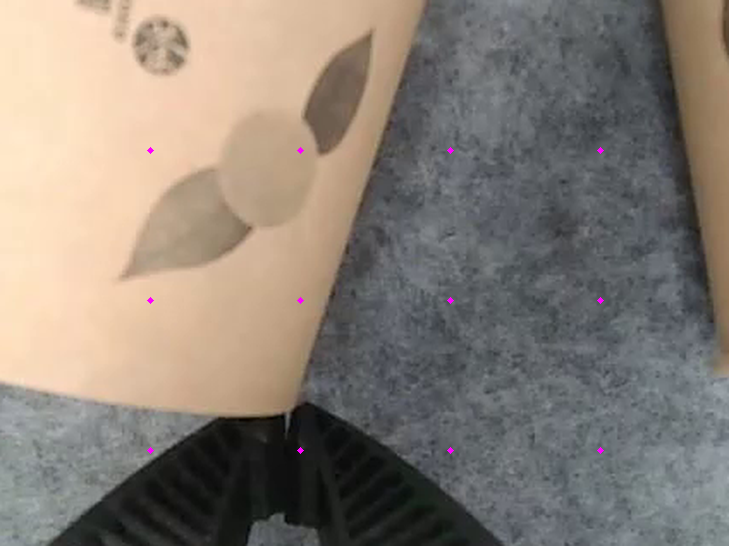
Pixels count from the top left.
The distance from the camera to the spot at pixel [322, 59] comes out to 4 in.
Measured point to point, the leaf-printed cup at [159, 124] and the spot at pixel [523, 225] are 3 in apart.
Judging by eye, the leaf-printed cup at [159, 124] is 3 in from the camera.
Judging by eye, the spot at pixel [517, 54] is 6 in from the camera.
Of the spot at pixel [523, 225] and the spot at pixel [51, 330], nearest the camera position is the spot at pixel [51, 330].
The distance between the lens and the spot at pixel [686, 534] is 6 in.
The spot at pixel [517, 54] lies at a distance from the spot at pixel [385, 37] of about 2 in.
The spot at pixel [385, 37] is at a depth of 4 in.
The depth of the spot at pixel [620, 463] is 6 in.
